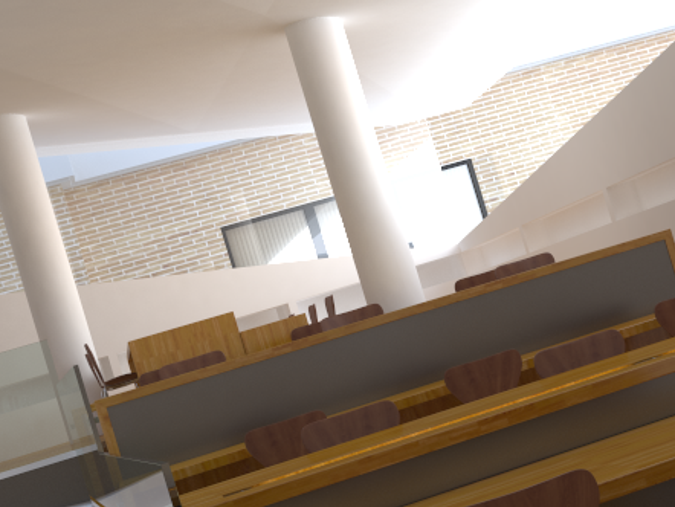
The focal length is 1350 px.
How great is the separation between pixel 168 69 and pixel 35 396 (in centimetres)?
308

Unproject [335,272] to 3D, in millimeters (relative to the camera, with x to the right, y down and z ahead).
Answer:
(-20, 201, 14116)

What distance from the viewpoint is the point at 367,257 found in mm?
9920

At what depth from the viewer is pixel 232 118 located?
44.4ft

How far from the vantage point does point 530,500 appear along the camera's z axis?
10.1ft

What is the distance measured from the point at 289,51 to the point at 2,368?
3503 mm

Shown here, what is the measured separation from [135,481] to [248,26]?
5.51 meters

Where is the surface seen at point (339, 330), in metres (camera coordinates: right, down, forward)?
(0.01, 0.40, 6.95)

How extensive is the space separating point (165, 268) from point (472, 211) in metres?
3.22

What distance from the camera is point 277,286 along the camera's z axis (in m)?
14.0

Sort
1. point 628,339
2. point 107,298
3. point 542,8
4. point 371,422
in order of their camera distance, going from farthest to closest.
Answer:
point 107,298
point 542,8
point 628,339
point 371,422

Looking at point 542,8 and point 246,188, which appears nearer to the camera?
point 542,8

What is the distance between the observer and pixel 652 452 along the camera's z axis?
3604 millimetres

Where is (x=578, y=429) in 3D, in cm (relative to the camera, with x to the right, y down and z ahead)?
(75, 55, 418)

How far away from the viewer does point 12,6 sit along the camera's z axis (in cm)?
837

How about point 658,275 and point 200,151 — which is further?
point 200,151

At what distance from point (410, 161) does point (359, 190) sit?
15.7ft

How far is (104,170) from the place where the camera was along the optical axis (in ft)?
46.3

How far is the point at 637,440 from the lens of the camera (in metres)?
3.92

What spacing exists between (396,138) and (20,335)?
4408mm

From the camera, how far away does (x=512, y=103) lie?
1185 centimetres

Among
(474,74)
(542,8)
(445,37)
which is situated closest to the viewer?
(542,8)
